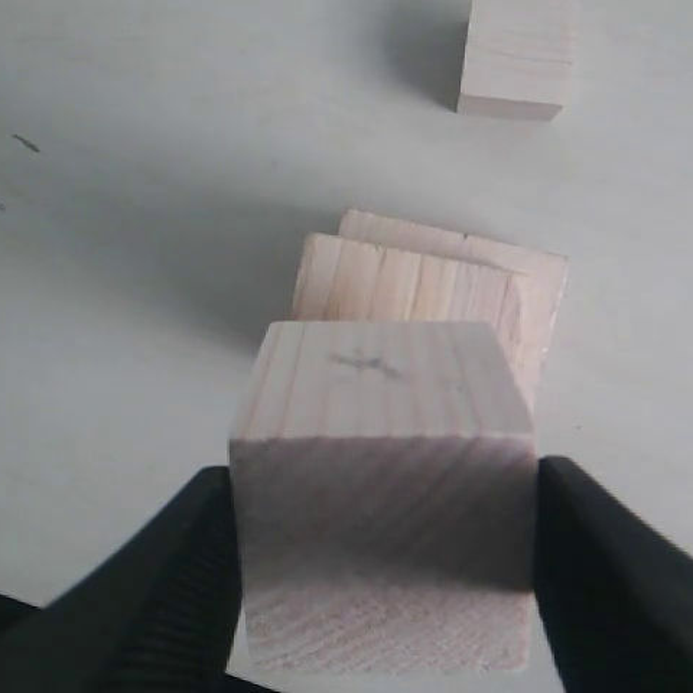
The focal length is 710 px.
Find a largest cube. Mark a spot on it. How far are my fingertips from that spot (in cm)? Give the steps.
Where the fingertips would meet: pixel (382, 518), depth ≈ 12.0 cm
Largest cube: pixel (383, 461), depth ≈ 11.0 cm
Forward = object depth − fingertip depth = 11.0 − 12.0 = -1.0 cm
Right of the fingertips ≈ 0.0 cm
Down from the fingertips ≈ -1.2 cm
Distance = √(forward² + right² + down²) = √((-1.0)² + 0.0² + (-1.2)²) = 1.6 cm
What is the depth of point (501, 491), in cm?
11.2
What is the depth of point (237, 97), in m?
0.324
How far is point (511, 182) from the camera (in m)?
0.317
